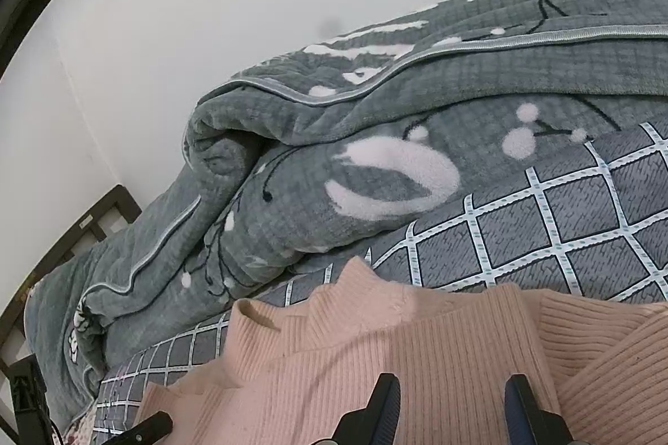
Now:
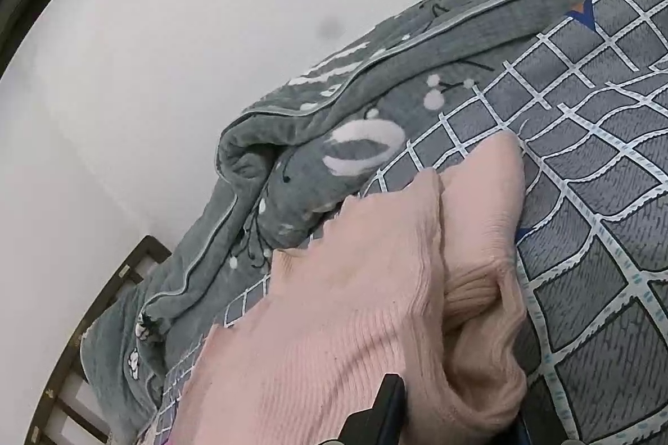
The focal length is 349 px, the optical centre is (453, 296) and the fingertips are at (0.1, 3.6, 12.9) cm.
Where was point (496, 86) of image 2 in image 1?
[634, 166]
